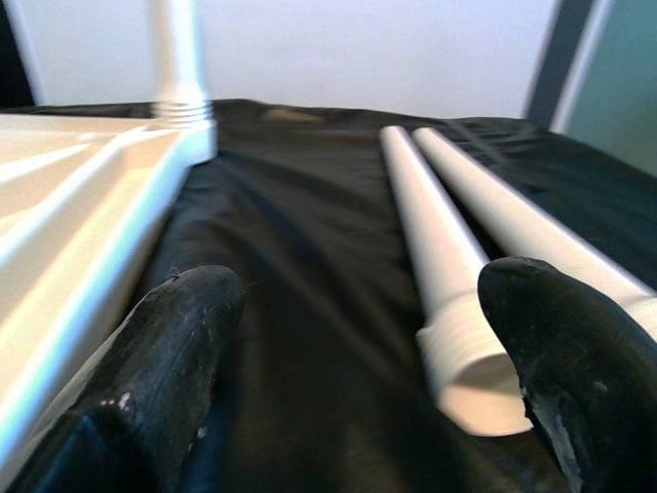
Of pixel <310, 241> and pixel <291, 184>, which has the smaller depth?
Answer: Pixel <310, 241>
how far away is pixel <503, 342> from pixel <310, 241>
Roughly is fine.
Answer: 6 inches
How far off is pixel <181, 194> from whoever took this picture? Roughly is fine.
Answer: 12 inches
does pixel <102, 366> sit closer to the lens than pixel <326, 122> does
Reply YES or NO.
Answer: YES
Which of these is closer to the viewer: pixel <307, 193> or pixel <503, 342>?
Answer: Pixel <503, 342>
